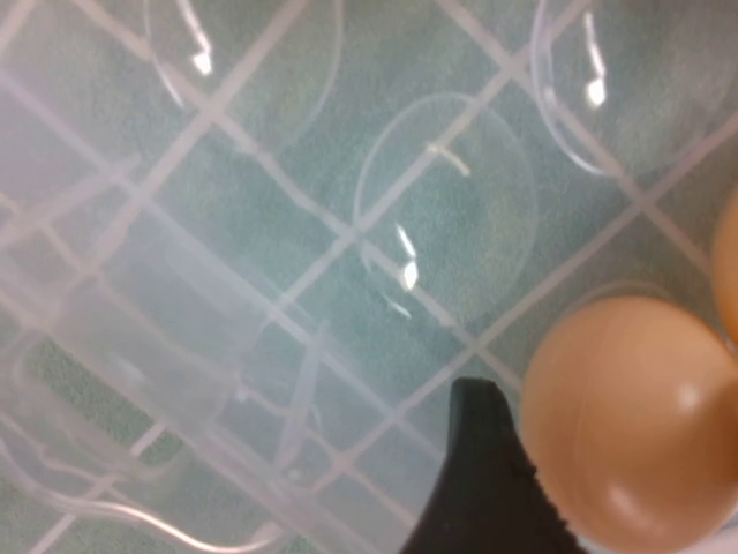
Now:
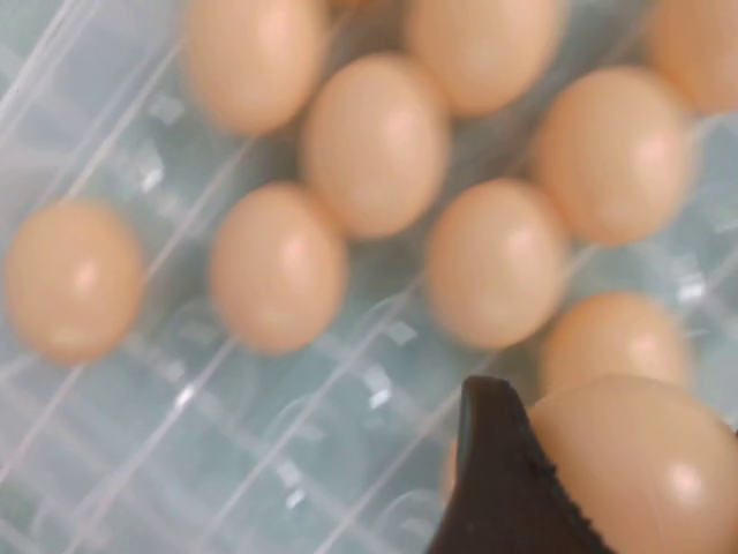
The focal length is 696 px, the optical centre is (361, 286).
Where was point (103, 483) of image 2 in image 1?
[117, 230]
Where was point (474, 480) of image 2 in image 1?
on the gripper
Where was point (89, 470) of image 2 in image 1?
[93, 206]
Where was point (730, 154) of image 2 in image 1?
out of view
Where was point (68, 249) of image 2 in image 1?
out of view
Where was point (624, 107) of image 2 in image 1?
out of view
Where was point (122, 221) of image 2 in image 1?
out of view
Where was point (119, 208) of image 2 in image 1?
out of view
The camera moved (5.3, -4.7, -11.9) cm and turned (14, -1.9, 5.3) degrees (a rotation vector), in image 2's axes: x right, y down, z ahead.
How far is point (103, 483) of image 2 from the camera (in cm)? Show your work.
In image 1: (117, 230)
Lens distortion: small
With the camera's turn undone = (117, 230) rotated by (-14, 1.9, -5.3) degrees = (143, 423)
Shift in y = 423 - 483 = -60 px
Pixels from centre = 423 - 286 = 137 px
Depth = (focal length · move down - pixels from centre · move ahead) / shift = (696 · (-4.7) - 137 · (-11.9)) / (-60) = (-3271.2 - (-1630.3)) / (-60) = -1640.9 / (-60) = 27.3 cm
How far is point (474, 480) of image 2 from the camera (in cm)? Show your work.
In image 1: it moves with the camera, so can't triangulate
Depth by eye ≈ 8.1 cm
